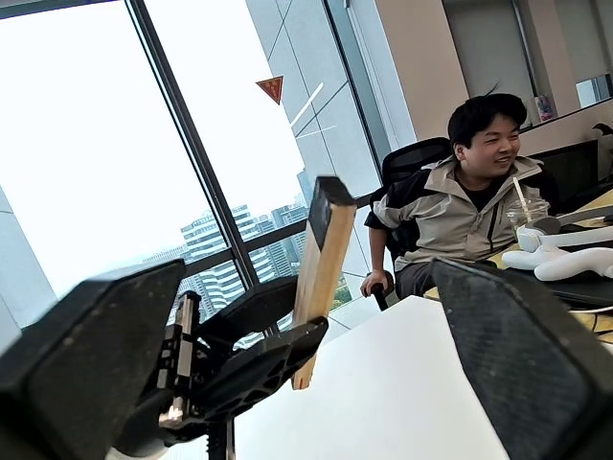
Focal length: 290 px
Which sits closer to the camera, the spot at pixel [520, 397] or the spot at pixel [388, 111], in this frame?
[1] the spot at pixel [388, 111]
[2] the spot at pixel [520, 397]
2
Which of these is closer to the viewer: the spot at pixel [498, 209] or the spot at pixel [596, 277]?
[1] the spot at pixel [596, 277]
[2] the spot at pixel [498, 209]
1
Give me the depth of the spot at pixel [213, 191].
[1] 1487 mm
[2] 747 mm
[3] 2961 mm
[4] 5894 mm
1
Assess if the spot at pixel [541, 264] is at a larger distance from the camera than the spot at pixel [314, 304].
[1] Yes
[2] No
1
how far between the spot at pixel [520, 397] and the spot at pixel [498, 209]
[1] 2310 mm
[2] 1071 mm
2
